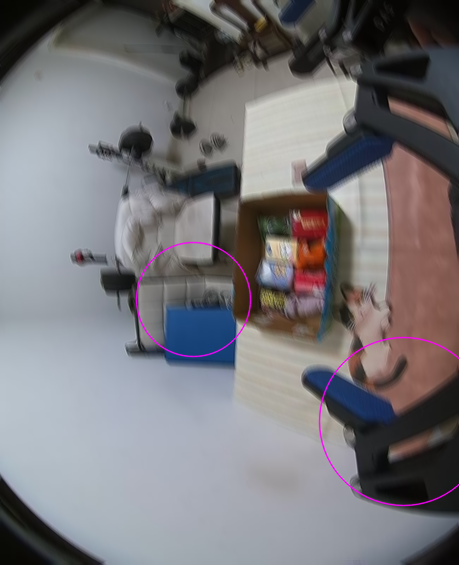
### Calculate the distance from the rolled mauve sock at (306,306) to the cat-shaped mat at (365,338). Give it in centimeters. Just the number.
17.7

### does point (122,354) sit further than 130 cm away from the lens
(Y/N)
N

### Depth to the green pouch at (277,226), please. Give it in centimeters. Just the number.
54.7

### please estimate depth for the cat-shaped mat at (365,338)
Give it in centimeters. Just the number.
45.0

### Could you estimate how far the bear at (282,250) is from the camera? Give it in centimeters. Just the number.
54.4

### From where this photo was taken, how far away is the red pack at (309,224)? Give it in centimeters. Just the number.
50.3

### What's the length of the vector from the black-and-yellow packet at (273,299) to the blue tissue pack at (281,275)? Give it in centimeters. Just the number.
6.9

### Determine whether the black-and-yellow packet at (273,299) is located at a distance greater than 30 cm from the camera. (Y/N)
Y

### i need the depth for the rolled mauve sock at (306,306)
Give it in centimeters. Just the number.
50.4

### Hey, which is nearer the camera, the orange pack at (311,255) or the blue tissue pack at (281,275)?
orange pack

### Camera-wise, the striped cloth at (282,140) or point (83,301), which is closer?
striped cloth at (282,140)

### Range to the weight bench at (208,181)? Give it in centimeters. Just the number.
160.7

